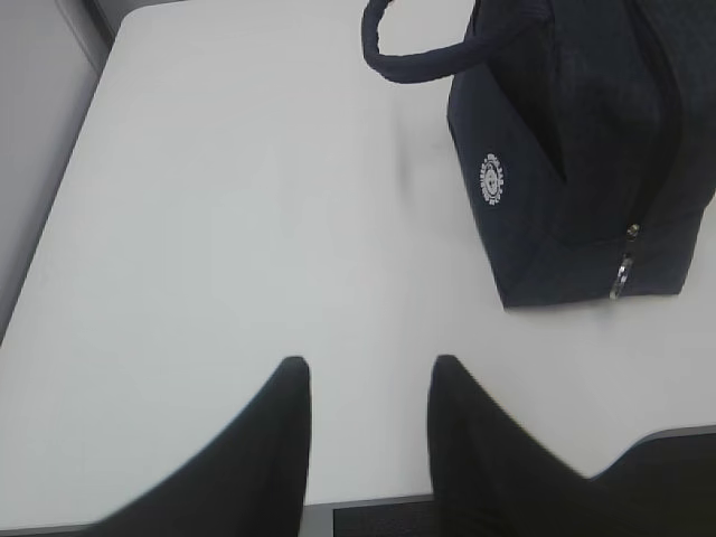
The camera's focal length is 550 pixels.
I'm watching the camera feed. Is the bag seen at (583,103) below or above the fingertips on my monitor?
Above.
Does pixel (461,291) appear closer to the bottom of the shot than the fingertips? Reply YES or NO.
NO.
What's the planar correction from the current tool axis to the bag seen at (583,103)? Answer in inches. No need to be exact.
right 4; up 2
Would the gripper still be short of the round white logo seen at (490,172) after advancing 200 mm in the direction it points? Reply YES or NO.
YES.
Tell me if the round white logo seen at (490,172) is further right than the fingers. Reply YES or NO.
YES.
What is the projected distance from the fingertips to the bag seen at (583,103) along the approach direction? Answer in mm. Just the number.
180
